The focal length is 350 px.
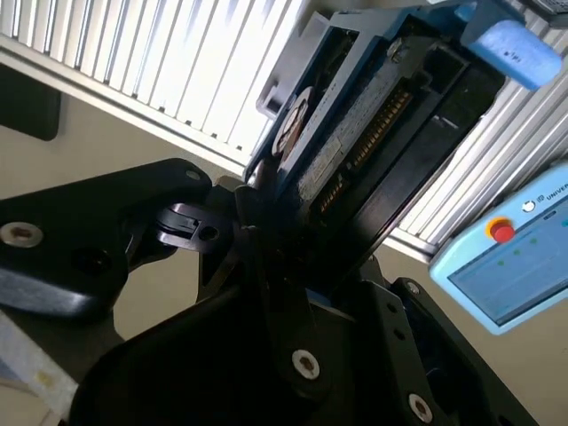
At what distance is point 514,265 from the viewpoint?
0.552 metres

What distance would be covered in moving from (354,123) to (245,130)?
16.33 inches

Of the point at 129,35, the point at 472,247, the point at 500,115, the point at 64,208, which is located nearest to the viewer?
the point at 64,208

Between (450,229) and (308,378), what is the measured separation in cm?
56.9

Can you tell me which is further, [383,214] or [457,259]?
[457,259]

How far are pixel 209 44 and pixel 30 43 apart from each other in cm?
23.9

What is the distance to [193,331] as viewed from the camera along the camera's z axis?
0.068 meters

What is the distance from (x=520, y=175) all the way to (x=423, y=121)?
1.759 feet

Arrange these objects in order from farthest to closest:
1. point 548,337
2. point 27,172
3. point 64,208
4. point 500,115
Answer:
point 548,337, point 27,172, point 500,115, point 64,208

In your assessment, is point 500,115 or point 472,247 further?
point 472,247

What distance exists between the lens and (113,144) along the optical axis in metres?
1.336

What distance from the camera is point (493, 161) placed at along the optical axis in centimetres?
51.1

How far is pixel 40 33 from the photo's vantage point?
0.452m

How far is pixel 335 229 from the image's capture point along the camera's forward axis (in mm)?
103

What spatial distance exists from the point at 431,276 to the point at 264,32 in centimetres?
43.9

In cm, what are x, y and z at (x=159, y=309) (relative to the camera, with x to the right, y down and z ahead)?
(-60.4, 44.9, 167.9)

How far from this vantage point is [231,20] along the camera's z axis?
1.434ft

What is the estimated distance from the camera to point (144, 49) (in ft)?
1.498

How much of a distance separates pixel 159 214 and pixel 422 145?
72mm

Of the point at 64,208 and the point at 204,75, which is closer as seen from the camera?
the point at 64,208

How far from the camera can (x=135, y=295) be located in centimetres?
164.6

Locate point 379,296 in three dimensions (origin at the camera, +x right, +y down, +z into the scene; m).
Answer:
(0.026, 0.022, 0.096)

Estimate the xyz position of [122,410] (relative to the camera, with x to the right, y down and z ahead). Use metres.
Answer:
(-0.024, 0.029, 0.051)
